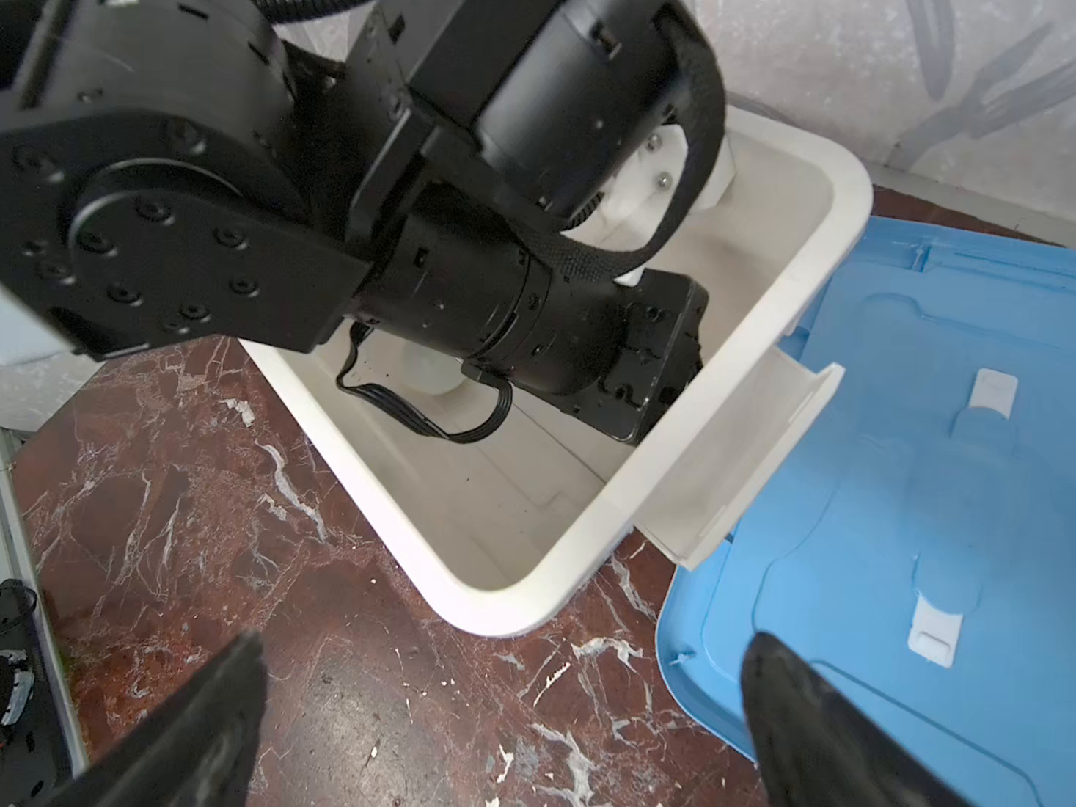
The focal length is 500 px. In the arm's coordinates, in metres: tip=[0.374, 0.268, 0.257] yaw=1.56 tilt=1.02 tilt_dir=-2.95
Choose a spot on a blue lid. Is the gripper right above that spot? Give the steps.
Blue lid: pixel (1041, 521)
Going straight down, the gripper lands at: (614, 665)
Error right in the image ≈ 0.234 m
Error up in the image ≈ 0.062 m
Image right, in the arm's axes = (cos(yaw), sin(yaw)) = (cos(1.56), sin(1.56)) = (0.011, 1.000)
Image up, in the arm's axes = (-sin(yaw), cos(yaw)) = (-1.000, 0.011)
Move = error right · image right + error up · image up = 0.234 · (0.011, 1.000) + 0.062 · (-1.000, 0.011) = (-0.059, 0.235) m
New position = tip + move = (0.374, 0.268) + (-0.059, 0.235) = (0.315, 0.503) m
Distance to move = √((-0.059)² + 0.235²) = 0.242 m
Lined up (within 0.02 m)? 0.242 ≥ 0.02, so no
